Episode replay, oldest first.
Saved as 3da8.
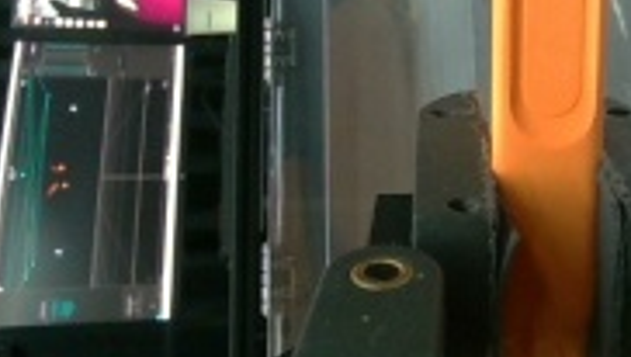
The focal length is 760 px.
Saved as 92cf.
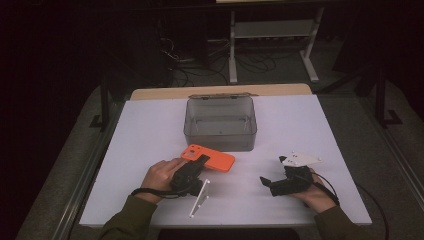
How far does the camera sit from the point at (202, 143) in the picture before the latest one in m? around 1.86 metres
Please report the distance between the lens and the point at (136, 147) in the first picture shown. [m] around 1.82 metres
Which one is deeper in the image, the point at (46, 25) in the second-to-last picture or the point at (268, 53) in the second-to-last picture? the point at (46, 25) in the second-to-last picture
